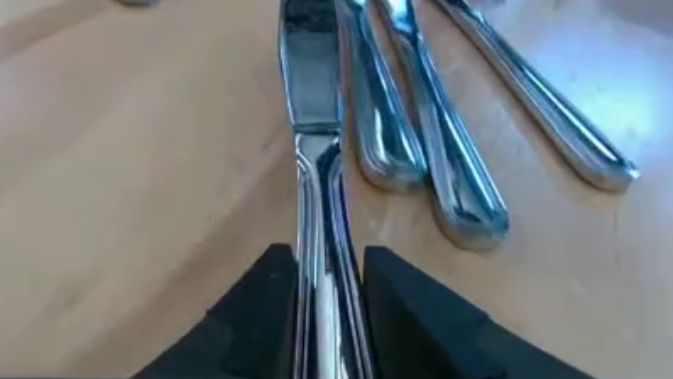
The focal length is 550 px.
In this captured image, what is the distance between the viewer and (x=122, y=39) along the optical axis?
0.658ft

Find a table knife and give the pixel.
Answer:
(306, 100)

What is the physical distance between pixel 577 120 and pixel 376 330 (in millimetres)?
189

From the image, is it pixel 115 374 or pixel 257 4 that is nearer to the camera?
pixel 115 374

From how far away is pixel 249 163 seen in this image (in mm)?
174

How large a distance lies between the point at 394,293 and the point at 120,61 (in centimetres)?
15.3

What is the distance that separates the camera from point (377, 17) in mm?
261

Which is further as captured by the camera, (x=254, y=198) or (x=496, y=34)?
(x=496, y=34)

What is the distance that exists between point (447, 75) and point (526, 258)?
0.097 m

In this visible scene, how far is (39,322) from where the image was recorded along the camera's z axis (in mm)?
119

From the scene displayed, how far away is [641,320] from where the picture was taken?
177 mm

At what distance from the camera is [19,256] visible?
0.128 metres

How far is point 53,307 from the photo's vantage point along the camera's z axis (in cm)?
12.3

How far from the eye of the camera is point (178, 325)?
13.0cm

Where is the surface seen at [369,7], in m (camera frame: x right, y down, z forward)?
(0.015, -0.087, 0.263)

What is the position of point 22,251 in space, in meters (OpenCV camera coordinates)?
(-0.080, 0.016, 0.130)

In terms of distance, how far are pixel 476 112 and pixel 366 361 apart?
166mm
